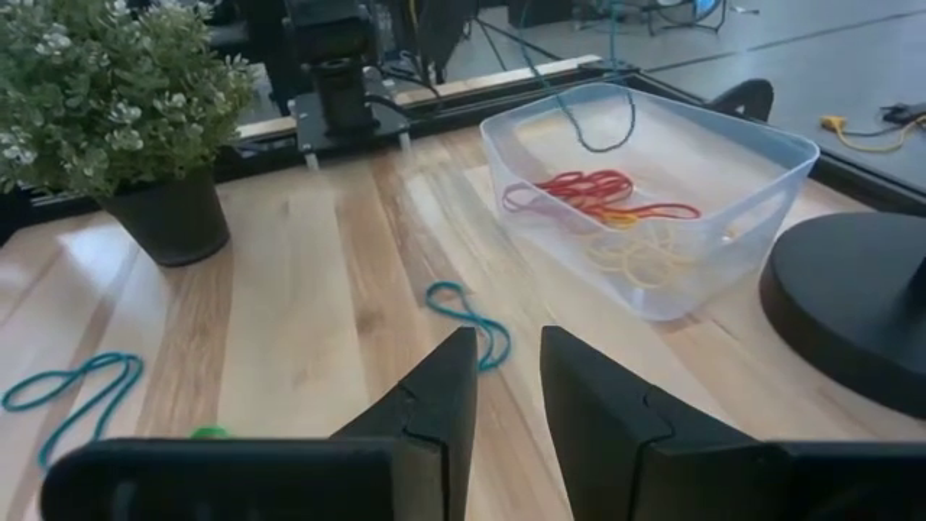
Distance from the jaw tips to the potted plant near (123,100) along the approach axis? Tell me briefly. Estimated 0.205 m.
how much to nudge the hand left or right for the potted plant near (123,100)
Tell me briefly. 0.219 m left, more or less.
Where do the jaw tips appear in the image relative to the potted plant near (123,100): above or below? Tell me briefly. The jaw tips appear below the potted plant near (123,100) in the image.
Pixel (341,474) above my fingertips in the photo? No.
